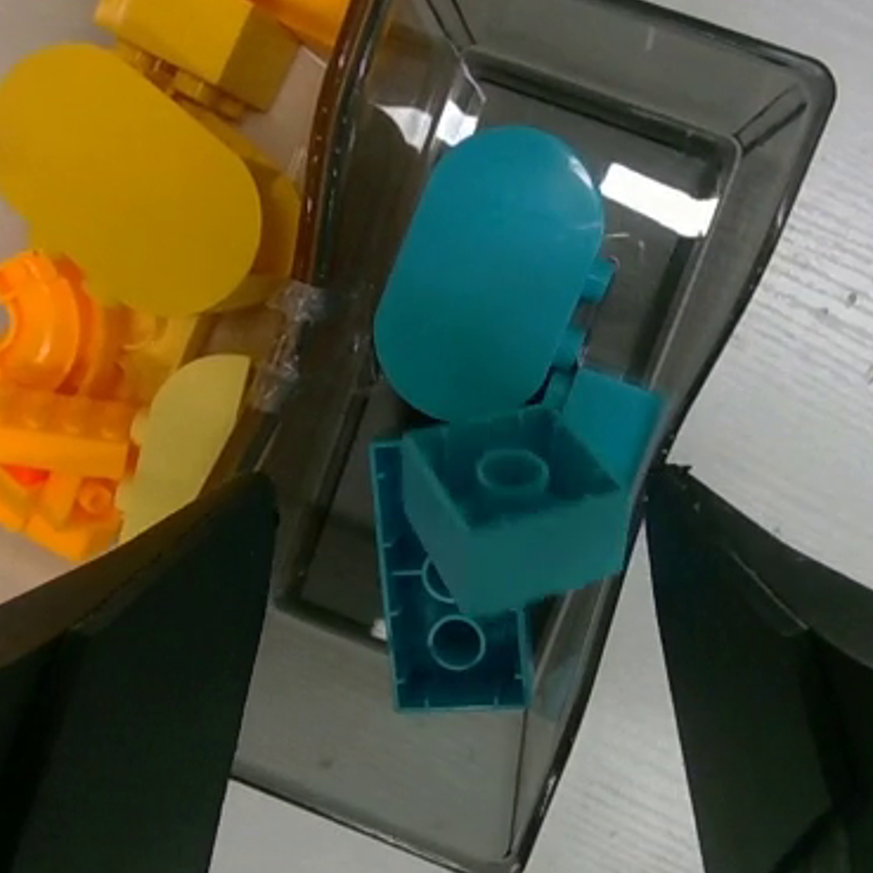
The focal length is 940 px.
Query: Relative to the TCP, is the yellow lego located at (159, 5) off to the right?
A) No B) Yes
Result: A) No
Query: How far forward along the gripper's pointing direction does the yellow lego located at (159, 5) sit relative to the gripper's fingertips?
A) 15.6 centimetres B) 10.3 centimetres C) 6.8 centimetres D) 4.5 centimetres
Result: B) 10.3 centimetres
